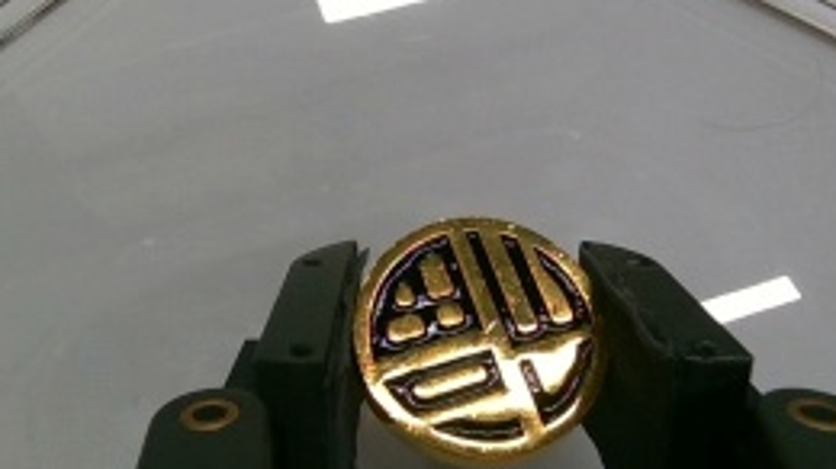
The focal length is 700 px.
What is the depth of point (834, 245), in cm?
13.9
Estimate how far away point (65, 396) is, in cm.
12.0
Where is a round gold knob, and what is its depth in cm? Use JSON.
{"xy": [477, 338], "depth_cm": 8.8}
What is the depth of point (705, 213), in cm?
14.1
